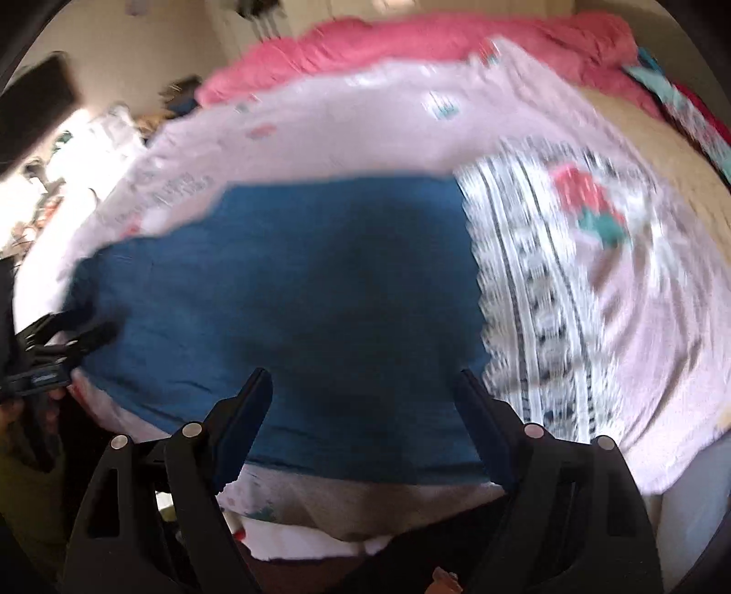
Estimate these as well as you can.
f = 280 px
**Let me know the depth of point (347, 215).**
~20.0cm

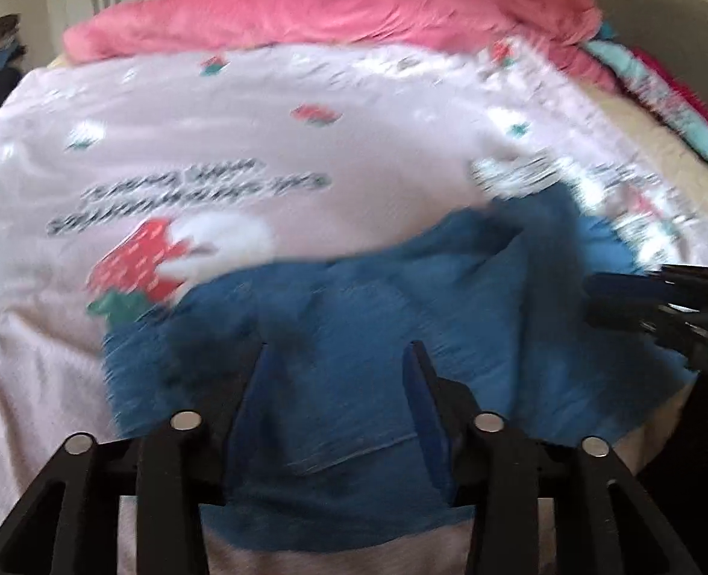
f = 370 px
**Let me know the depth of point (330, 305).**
~22.2cm

